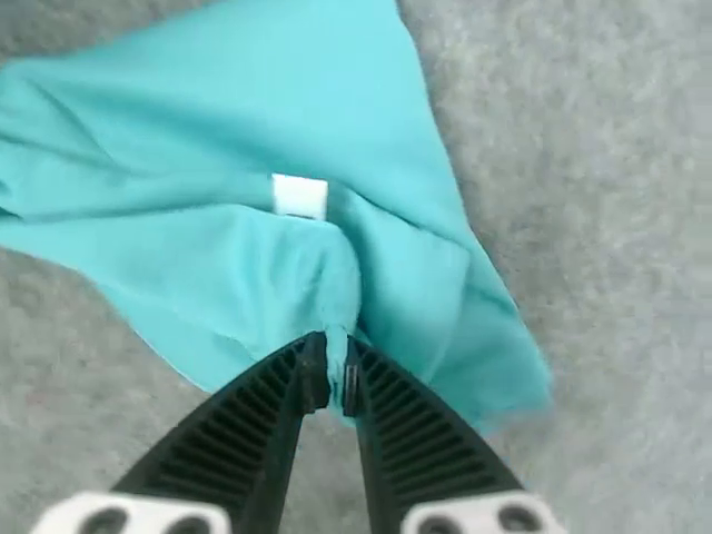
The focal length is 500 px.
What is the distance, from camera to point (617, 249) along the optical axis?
219mm

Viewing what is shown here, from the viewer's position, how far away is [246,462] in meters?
0.088

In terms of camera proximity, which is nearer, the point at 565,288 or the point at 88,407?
the point at 88,407

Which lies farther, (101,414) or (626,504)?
(626,504)

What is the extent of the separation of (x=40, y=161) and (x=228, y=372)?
0.083m

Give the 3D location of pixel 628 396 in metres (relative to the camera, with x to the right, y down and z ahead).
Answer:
(0.126, 0.062, 0.241)

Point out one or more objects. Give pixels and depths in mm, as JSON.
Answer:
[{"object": "teal shirt", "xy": [221, 201], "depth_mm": 148}, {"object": "white label", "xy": [300, 196], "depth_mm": 149}]

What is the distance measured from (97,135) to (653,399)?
10.23 inches

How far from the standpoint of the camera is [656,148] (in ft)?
0.687

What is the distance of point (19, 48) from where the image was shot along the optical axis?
0.500ft

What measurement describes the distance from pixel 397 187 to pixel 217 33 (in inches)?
2.58

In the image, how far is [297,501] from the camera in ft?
0.718

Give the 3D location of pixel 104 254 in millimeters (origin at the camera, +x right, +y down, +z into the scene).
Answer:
(-74, -4, 143)

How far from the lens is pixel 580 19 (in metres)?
0.188

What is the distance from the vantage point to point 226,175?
0.479 feet

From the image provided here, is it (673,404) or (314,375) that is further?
(673,404)

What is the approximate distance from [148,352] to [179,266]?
0.191 feet

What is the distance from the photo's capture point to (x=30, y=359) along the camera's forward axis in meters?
0.179
